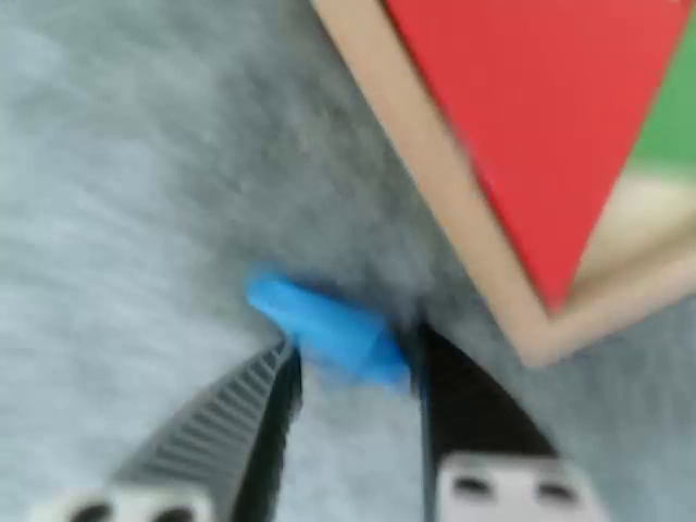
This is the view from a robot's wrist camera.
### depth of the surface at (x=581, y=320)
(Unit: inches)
Its depth is about 4.4 in.

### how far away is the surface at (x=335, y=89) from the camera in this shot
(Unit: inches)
That's 3.7 in.

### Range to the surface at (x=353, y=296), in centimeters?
Approximately 11.4 cm.

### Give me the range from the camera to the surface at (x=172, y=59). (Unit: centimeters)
Estimated at 8.9 cm.

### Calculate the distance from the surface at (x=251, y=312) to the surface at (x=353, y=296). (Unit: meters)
Somewhere around 0.024 m.

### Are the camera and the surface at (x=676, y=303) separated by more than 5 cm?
yes

